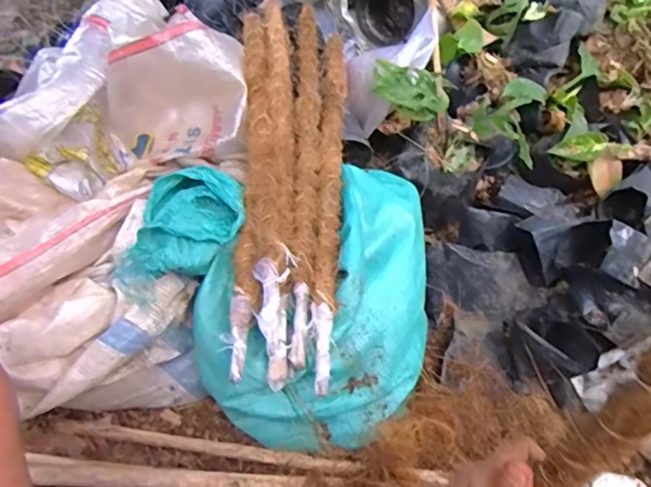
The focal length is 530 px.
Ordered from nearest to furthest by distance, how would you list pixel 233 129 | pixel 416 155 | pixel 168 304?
pixel 168 304 < pixel 233 129 < pixel 416 155

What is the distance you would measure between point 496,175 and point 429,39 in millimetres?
281

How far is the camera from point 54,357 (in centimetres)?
68.2

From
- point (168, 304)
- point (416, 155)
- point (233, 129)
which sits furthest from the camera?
point (416, 155)

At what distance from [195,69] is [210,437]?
0.543 m

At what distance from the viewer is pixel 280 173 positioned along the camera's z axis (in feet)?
2.462

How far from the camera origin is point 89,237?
2.329 ft

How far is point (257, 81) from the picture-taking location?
0.840m

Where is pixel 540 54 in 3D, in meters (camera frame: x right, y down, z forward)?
(0.385, -0.338, 0.935)

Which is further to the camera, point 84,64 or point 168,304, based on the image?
point 84,64

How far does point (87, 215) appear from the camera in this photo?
2.376ft

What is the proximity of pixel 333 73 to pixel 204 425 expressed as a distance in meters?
0.605

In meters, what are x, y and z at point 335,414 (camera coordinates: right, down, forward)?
(0.013, 0.219, 0.695)

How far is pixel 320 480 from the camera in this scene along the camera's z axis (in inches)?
27.42

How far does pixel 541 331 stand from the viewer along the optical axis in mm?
796

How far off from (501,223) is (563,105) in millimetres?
291

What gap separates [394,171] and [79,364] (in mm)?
567

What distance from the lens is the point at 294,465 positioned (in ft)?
2.362

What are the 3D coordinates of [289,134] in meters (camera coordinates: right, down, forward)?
(-0.055, -0.167, 0.807)

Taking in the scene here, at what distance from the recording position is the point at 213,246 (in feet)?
2.206

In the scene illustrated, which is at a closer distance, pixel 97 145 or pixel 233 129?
pixel 233 129

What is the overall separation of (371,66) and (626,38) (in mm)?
504

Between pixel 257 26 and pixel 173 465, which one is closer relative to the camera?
pixel 173 465
